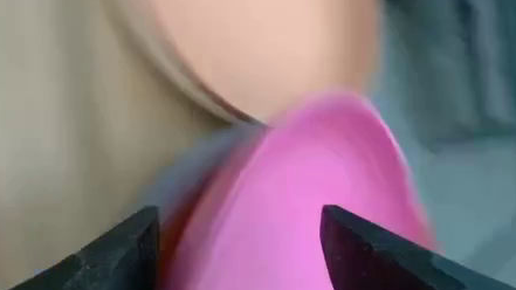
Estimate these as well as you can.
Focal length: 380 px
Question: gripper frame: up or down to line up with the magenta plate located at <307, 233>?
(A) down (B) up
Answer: (A)

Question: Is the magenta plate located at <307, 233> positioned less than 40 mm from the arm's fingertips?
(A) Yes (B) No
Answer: (B)

